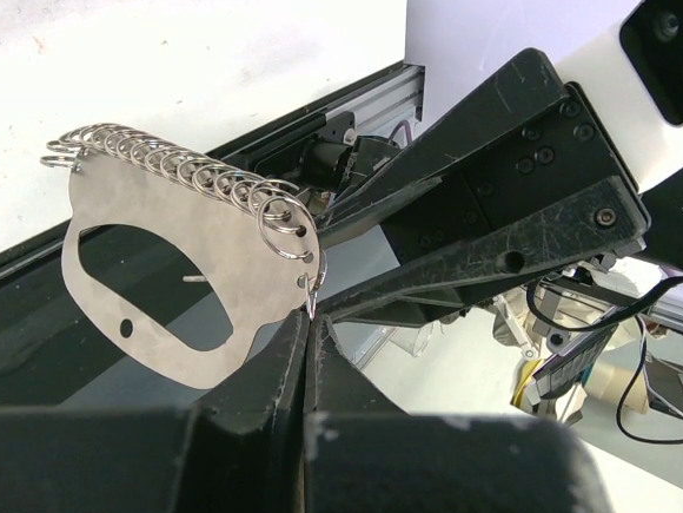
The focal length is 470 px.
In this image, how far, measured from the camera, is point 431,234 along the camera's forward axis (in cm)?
21.3

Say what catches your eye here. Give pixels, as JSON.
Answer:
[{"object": "keyring", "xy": [286, 229]}]

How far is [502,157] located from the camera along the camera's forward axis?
184mm

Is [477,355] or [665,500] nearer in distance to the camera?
[665,500]

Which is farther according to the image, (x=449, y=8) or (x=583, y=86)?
(x=449, y=8)

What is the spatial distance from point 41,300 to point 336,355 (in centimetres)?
36.5

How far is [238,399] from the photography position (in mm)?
79

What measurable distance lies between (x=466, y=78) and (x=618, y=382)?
2.567 meters

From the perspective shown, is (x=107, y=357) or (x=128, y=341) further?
(x=107, y=357)

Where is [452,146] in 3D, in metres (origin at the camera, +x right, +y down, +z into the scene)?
(0.040, -0.040, 0.171)

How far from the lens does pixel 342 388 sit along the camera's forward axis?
0.085 metres

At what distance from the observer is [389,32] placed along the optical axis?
66.3 cm

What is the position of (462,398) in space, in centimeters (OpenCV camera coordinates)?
(68.5, 80.4, 263.1)

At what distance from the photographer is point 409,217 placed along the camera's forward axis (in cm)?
21.8

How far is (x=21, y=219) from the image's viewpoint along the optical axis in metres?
0.340

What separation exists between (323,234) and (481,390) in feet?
8.957

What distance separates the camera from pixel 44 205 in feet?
1.152

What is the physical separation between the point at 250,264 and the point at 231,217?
1.9 centimetres
